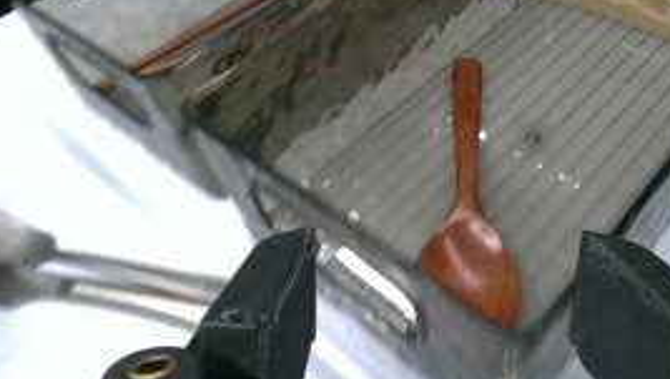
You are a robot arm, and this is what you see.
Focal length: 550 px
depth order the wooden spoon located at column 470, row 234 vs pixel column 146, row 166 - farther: Pixel column 146, row 166
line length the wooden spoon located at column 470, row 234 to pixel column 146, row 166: 18.7 cm
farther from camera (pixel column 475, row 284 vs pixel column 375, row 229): Pixel column 375, row 229
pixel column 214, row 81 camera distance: 22.7 cm
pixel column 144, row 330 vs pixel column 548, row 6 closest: Pixel column 144, row 330
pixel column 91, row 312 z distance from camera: 25.5 cm
